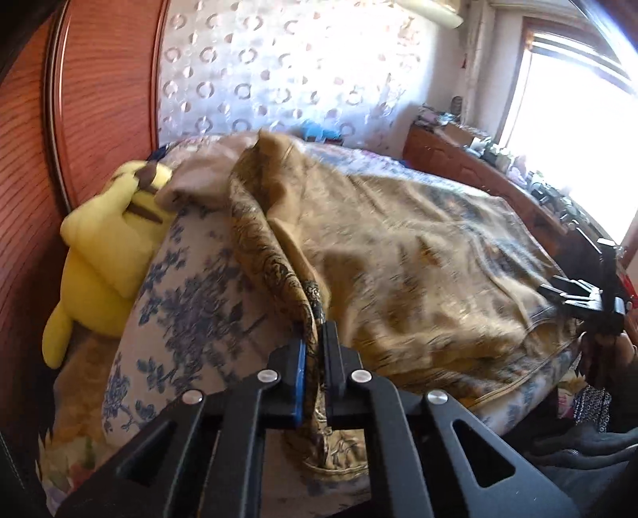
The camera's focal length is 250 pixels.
Comparing how far the point at x=439, y=103 and the point at x=175, y=210 are from the camera, the nearer is the point at x=175, y=210.
From the viewpoint of this photo, the point at x=403, y=342 is 6 inches away.
The scene depth at the point at x=172, y=139 is 63 inches.
Between the point at x=471, y=428 and the point at x=271, y=77, the lens is nearest to the point at x=471, y=428.
The straight-line distance between the point at x=471, y=428 and the point at x=404, y=405 is 1 inch.
